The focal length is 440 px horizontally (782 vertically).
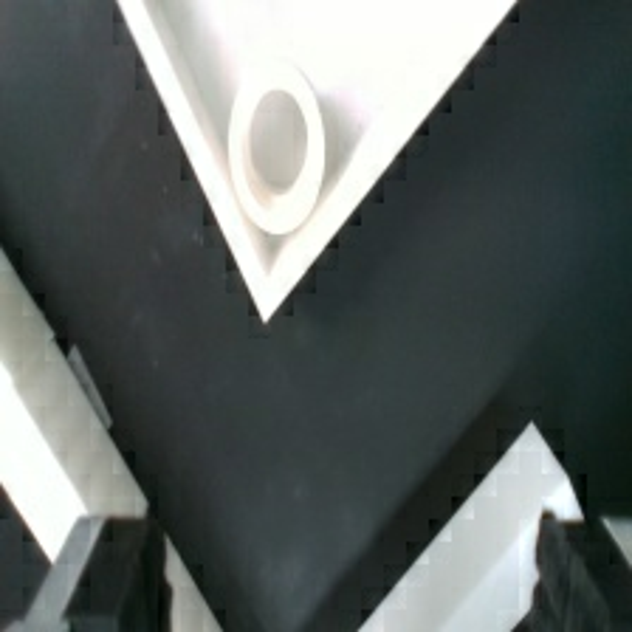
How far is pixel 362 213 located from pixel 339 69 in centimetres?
3.4

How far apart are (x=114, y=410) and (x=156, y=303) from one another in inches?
1.33

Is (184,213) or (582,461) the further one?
(582,461)

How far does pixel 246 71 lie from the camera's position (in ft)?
0.570

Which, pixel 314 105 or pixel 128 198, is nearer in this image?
pixel 314 105

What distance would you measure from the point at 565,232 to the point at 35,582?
0.840 feet

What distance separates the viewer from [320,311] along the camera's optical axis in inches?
7.54

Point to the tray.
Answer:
[368,100]

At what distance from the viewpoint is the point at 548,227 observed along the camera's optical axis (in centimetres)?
19.1

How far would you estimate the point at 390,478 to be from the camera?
206 mm

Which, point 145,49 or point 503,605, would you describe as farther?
point 503,605

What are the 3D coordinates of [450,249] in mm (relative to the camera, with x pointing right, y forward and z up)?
(55, 190, 15)

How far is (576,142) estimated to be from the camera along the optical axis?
0.186 m

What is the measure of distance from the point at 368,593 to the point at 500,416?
0.257 feet

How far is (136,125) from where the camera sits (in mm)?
175

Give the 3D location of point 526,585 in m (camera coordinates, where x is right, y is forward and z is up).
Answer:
(0.085, 0.186, -0.064)

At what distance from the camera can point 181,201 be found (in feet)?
0.594

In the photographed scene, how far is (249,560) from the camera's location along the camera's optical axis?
209mm
